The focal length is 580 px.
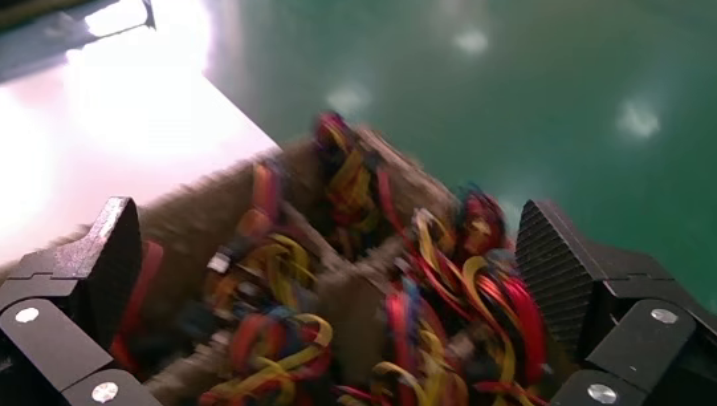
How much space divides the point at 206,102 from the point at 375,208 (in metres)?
0.55

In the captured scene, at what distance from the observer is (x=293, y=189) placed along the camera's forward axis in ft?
1.39

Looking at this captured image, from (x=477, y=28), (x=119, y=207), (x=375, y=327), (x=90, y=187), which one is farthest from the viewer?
(x=477, y=28)

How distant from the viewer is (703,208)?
1.73m

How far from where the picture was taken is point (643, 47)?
232.5 cm

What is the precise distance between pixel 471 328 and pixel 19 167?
70.5 centimetres

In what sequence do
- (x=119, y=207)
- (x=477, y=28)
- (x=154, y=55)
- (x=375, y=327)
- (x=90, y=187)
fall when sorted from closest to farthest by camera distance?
1. (x=119, y=207)
2. (x=375, y=327)
3. (x=90, y=187)
4. (x=154, y=55)
5. (x=477, y=28)

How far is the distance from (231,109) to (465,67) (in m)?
1.51

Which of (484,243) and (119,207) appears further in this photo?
(484,243)

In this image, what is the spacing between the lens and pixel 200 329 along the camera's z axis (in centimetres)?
32.4

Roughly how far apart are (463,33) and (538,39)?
0.29 m

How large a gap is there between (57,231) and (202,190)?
0.42 meters

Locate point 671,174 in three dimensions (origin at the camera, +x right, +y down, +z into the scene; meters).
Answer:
(0.919, -0.087, 1.824)

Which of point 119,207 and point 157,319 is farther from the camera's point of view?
point 157,319

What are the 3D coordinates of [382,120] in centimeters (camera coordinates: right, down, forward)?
(7.6, -28.2, 197.9)

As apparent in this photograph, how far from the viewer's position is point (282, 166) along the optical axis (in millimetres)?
410

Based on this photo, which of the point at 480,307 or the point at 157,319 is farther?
the point at 157,319

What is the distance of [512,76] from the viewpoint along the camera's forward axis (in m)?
2.17

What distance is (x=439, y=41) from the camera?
234.4 cm

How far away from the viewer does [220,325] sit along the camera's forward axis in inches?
12.90

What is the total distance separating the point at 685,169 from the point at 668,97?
378 millimetres

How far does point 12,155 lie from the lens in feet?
2.57

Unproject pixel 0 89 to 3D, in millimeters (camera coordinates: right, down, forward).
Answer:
(-598, -189, 895)
